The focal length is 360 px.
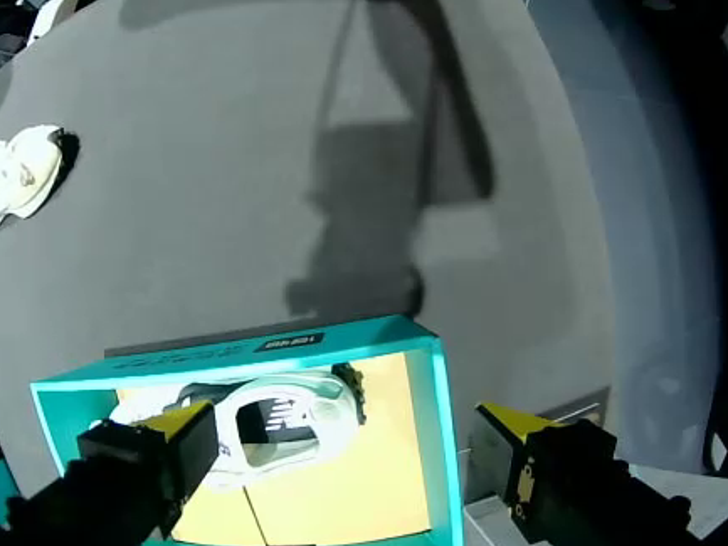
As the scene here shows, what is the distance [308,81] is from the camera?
0.368 metres

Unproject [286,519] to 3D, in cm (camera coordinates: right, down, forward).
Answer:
(-9.4, 30.1, 35.1)

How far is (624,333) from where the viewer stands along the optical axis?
4.015 feet

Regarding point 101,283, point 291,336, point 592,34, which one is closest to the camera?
point 291,336

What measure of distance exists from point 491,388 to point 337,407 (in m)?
0.199

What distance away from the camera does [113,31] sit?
1.163 feet

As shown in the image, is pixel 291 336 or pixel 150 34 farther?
pixel 150 34

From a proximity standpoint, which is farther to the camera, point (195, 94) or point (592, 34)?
point (592, 34)

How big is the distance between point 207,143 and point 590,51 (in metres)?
1.911

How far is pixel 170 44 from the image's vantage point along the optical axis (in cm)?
36.0

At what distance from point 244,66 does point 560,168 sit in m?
0.408

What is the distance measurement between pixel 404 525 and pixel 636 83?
2.157 metres

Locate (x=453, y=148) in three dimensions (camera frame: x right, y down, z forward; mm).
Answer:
(100, -140, 374)

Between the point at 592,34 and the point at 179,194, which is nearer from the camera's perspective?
the point at 179,194

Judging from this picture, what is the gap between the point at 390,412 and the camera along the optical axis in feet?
1.189

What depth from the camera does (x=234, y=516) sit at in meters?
0.347

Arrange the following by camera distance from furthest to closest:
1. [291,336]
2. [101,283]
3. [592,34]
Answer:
[592,34] → [101,283] → [291,336]

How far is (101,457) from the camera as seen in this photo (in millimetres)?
54

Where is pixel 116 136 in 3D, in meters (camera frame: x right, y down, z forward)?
(-0.320, -0.179, 0.356)

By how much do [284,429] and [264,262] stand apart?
0.557 ft

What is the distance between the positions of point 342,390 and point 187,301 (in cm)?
20.4

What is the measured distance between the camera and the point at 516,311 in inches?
14.74

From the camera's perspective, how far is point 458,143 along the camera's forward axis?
1.229 feet
